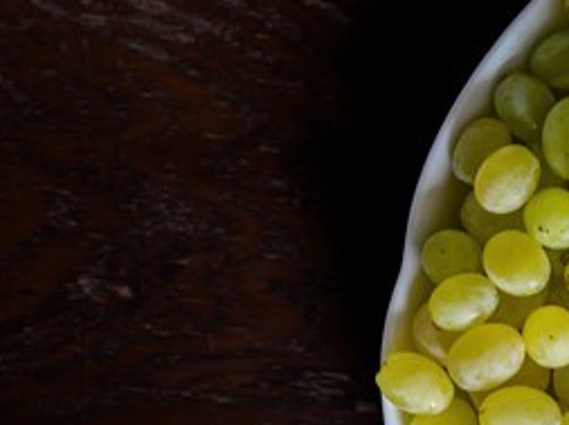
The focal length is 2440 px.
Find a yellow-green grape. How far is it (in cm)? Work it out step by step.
Pixel: (520, 417)
Opposite edges: (480, 412), (561, 419)
Span in the image = √((561 − 480)² + (419 − 412)²) = 81 px
Physical span ≈ 1.8 cm
Distance = focal length × physical span / span in the image = 2440 × 1.8 / 81 = 54.2 cm
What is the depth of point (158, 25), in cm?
58.3
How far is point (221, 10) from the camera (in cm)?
58.2
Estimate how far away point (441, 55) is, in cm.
58.1
